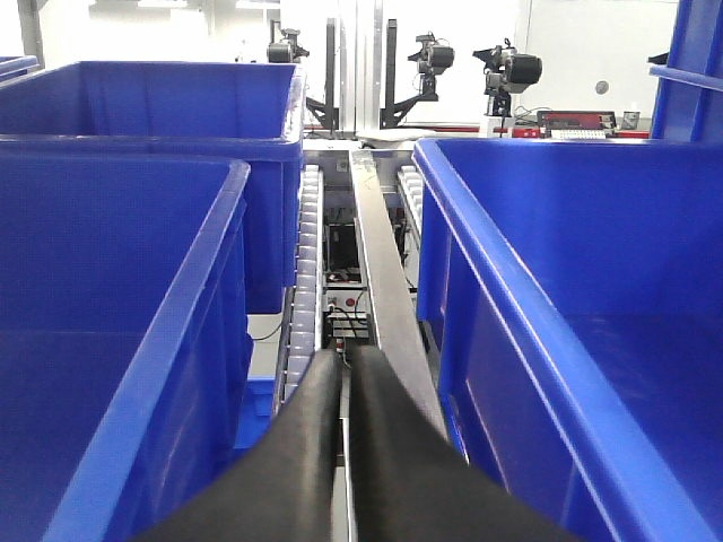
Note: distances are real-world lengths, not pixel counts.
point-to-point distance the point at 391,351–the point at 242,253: 14.2 centimeters
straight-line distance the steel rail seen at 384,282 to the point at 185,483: 30.8 centimeters
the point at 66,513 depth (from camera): 14.3 centimeters
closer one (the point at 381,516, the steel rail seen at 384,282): the point at 381,516
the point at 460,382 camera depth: 38.3 centimeters
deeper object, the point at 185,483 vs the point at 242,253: the point at 242,253
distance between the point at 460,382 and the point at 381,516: 32.9 centimeters
